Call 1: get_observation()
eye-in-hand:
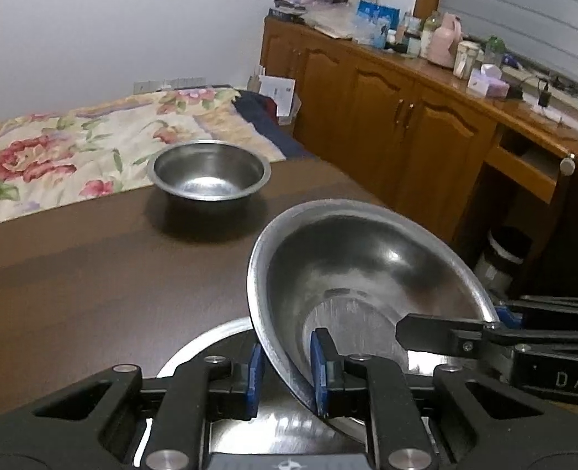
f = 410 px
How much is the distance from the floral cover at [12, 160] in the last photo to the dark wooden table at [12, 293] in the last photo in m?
approximately 0.889 meters
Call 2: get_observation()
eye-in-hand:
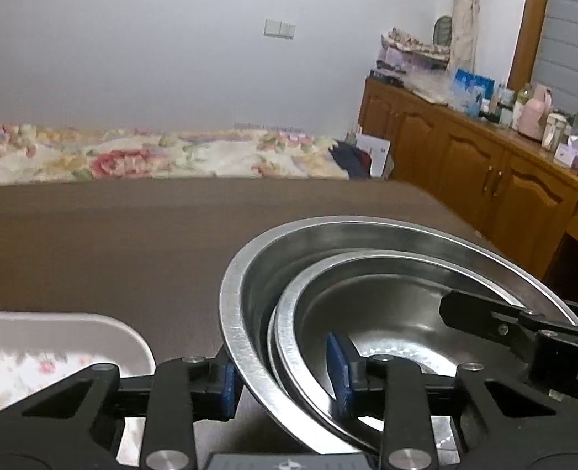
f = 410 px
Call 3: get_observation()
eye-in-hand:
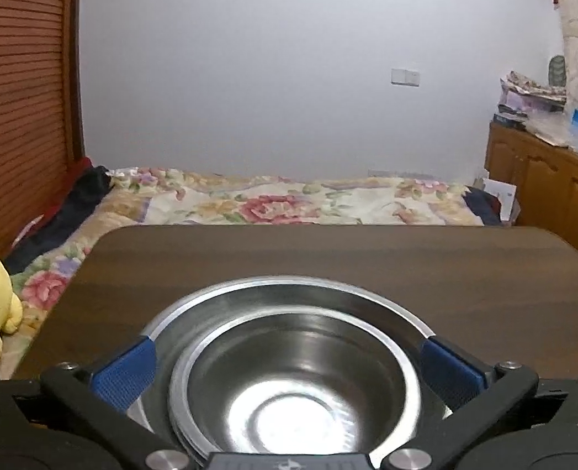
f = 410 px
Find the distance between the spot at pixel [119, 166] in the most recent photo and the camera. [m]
approximately 2.217 meters
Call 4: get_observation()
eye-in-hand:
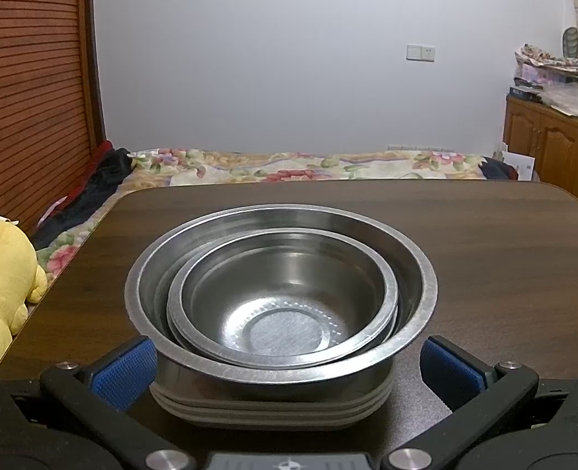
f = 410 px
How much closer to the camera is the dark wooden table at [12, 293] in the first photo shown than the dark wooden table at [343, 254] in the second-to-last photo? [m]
0.188 meters
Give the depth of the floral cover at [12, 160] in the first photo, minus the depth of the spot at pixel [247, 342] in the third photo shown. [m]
0.701 meters
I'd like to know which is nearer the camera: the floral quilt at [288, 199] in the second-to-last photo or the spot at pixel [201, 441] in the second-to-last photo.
the spot at pixel [201, 441] in the second-to-last photo
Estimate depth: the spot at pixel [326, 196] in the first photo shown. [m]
approximately 0.488 meters
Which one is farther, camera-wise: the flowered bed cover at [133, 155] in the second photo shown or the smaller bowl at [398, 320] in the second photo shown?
the flowered bed cover
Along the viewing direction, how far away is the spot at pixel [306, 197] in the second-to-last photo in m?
approximately 1.440 meters
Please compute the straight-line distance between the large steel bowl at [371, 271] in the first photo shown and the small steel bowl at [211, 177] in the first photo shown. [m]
approximately 0.295 meters
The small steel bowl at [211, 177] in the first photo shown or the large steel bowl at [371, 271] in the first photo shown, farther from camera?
the small steel bowl
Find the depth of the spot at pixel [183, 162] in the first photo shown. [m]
approximately 0.452 meters
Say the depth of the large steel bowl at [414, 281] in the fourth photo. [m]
approximately 0.226 meters
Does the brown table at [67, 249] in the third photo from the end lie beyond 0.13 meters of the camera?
yes
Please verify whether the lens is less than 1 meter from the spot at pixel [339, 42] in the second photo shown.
no
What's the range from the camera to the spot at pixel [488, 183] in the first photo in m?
approximately 1.341 meters
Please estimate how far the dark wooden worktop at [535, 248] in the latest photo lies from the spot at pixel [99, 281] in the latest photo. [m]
approximately 0.447 meters
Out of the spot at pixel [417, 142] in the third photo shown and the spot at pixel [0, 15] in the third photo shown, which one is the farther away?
the spot at pixel [417, 142] in the third photo shown
